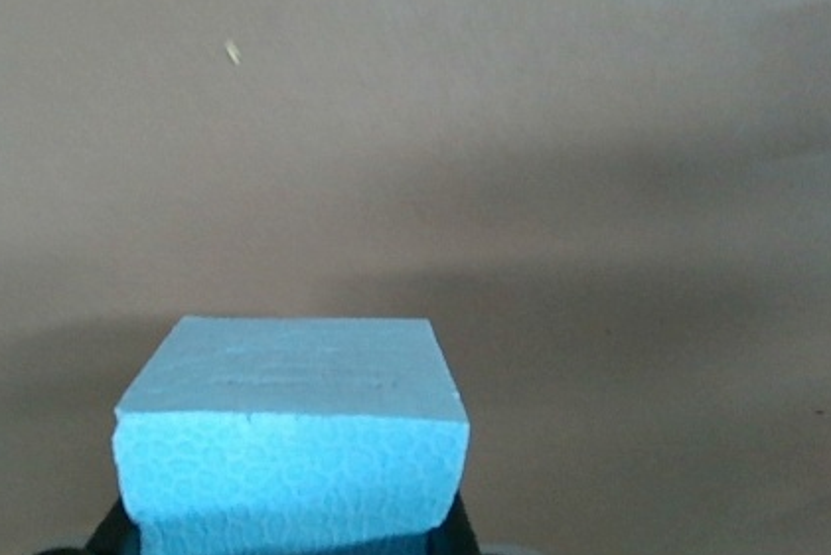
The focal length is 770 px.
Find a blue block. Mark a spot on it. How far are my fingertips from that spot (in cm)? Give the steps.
Where the fingertips would meet: at (295, 533), depth ≈ 16.4 cm
Blue block: at (291, 451), depth ≈ 12.7 cm
Forward = object depth − fingertip depth = 12.7 − 16.4 = -3.7 cm
Right of the fingertips ≈ 0.2 cm
Down from the fingertips ≈ -2.8 cm
Distance = √(forward² + right² + down²) = √((-3.7)² + 0.2² + (-2.8)²) = 4.6 cm
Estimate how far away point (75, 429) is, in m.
0.277
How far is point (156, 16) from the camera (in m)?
0.268
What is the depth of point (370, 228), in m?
0.291
